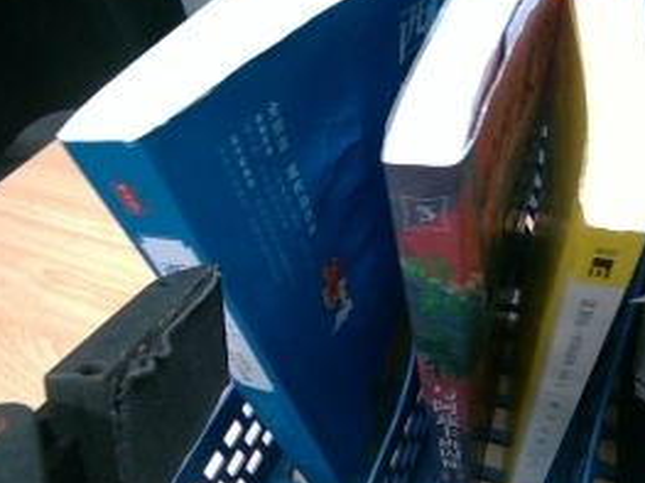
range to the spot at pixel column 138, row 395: 7.0 cm
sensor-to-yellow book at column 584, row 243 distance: 11.8 cm
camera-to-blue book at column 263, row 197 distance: 17.7 cm
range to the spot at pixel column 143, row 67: 16.5 cm
